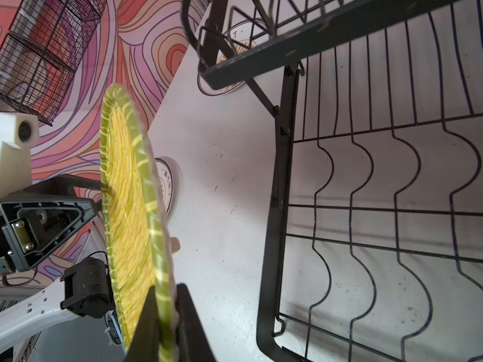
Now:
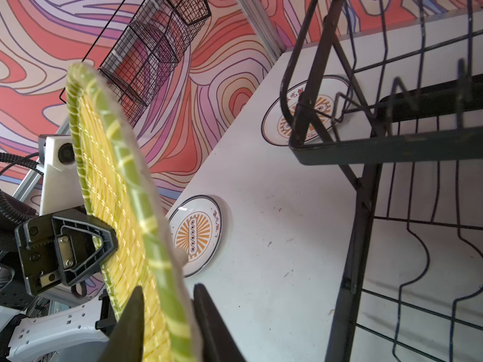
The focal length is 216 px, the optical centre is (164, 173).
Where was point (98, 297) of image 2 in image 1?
[59, 279]
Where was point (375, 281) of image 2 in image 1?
[298, 195]
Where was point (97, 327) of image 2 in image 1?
[62, 307]
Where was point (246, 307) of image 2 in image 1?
[202, 249]
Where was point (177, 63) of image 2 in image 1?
[100, 19]
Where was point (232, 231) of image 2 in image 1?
[183, 186]
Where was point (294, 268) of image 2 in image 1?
[237, 203]
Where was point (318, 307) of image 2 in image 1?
[258, 230]
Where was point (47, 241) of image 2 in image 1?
moved
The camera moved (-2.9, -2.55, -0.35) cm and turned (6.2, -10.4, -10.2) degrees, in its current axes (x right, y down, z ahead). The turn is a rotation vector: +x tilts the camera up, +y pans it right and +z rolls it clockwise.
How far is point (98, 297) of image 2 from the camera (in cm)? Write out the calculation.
Match in image 1: (59, 279)
Lens distortion: small, but non-square pixels can throw off triangulation
Estimated depth ≈ 41.4 cm
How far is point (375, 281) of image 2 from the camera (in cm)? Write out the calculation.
Match in image 1: (298, 195)
Lens distortion: small, but non-square pixels can throw off triangulation
Estimated depth ≈ 26.4 cm
